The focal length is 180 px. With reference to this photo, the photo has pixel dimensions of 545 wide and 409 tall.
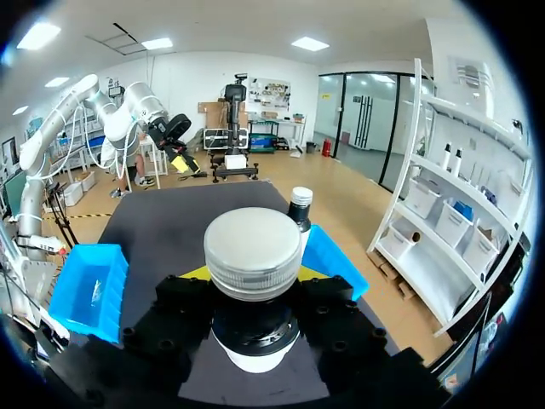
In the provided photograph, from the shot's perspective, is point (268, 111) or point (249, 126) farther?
point (268, 111)

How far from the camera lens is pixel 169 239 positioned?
459mm

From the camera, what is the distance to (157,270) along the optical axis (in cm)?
36.0

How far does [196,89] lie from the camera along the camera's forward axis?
3.354m

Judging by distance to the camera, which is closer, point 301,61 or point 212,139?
point 212,139

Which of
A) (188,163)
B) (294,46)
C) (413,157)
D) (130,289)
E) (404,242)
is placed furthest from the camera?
(294,46)

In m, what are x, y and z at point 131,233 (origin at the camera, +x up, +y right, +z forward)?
(-0.107, -0.405, 0.443)

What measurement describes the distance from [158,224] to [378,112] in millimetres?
3806

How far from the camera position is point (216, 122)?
365.8 centimetres

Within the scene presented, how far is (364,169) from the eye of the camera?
3.327 metres

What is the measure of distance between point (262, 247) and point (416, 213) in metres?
1.492

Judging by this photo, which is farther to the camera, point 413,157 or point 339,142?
point 339,142

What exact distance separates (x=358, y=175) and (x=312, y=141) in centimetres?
191.6

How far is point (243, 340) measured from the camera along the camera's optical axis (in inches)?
2.86

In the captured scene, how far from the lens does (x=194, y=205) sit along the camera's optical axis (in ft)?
2.041

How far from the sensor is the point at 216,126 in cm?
368.9

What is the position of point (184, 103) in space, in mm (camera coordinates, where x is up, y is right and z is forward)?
(2191, -1782, 3420)

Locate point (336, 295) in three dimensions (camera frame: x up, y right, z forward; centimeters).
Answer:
(-4.3, 3.3, 6.7)

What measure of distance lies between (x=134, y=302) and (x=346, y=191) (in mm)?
2863

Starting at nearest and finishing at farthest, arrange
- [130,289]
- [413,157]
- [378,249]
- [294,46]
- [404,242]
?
1. [130,289]
2. [413,157]
3. [404,242]
4. [378,249]
5. [294,46]

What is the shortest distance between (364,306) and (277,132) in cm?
440.6

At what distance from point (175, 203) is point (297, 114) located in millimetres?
4547

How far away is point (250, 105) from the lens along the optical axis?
3963mm
